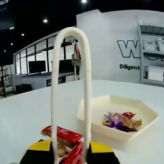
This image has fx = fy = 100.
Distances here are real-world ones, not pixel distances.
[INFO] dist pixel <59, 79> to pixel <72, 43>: 6.0 feet.
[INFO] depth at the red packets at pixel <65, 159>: 0.3 feet.
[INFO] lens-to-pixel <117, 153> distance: 0.4 feet.
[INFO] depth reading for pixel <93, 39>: 8.3 feet.
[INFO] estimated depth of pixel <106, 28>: 7.7 feet.
